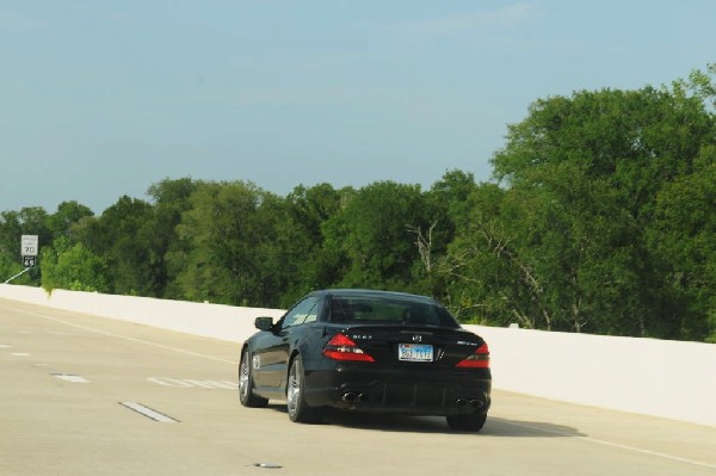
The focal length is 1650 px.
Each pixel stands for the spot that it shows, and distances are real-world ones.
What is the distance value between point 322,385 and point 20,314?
50.6 m

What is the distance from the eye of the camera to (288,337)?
17109mm

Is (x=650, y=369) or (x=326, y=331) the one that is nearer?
(x=326, y=331)

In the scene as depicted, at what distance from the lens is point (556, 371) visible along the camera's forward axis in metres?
24.8

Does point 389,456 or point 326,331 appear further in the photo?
point 326,331

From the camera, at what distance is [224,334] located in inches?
1822

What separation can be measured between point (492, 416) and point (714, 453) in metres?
4.14

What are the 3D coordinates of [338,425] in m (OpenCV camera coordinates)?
(-0.19, 1.85, 16.30)

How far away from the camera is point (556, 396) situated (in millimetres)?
24578

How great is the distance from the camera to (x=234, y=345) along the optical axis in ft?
137

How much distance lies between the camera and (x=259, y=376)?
59.3ft

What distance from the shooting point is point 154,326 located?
2212 inches

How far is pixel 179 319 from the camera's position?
174 feet

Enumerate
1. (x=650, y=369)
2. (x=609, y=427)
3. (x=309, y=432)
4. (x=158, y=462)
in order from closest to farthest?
(x=158, y=462)
(x=309, y=432)
(x=609, y=427)
(x=650, y=369)

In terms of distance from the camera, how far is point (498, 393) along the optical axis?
2523 centimetres

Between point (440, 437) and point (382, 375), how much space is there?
81 cm

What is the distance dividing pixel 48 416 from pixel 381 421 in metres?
3.54

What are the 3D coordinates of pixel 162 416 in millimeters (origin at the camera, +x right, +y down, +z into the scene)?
(-1920, 1762, 16203)

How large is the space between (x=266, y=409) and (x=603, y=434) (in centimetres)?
373

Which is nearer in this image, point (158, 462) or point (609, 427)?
point (158, 462)

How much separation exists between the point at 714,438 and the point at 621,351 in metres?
4.98

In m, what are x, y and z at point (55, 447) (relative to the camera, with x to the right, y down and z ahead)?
(-2.30, 1.60, 12.52)

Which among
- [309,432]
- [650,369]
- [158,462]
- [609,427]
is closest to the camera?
[158,462]
